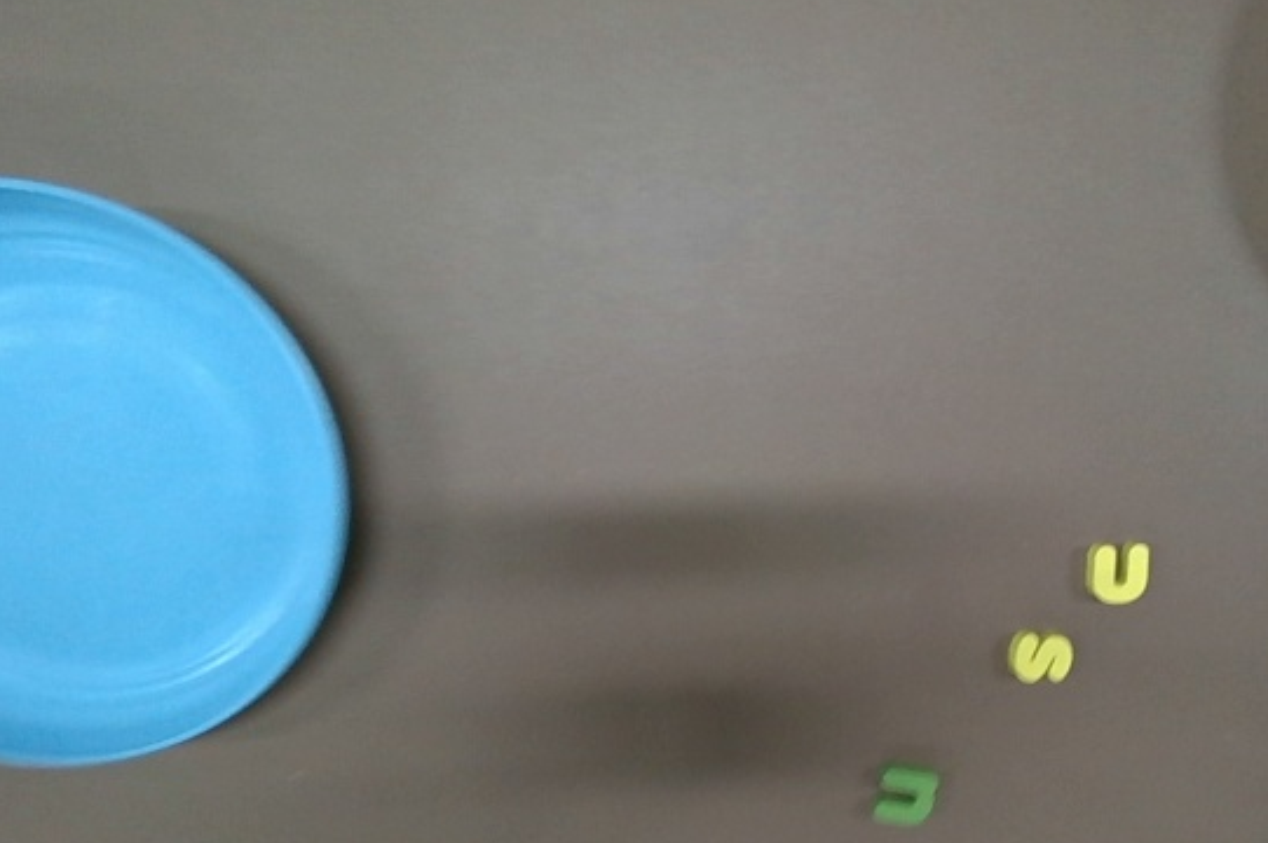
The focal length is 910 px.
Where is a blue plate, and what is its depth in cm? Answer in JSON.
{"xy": [169, 453], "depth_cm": 32.3}
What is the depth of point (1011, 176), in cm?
34.4
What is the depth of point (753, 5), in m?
0.324
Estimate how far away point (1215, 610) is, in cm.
38.5
